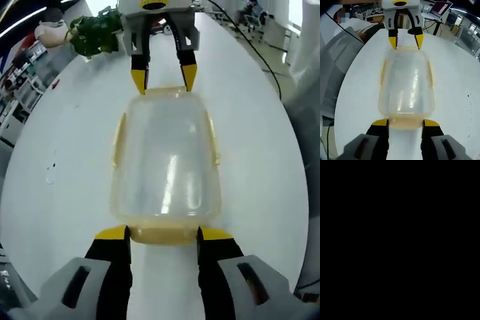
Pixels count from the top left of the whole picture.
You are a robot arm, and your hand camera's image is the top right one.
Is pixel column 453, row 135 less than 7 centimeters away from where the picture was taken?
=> nope
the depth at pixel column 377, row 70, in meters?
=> 0.260 meters
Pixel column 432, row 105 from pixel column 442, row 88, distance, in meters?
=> 0.082 meters
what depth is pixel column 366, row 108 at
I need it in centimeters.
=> 19.2 centimeters
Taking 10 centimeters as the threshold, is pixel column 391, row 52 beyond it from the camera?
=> yep
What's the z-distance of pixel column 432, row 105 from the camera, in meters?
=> 0.201 meters
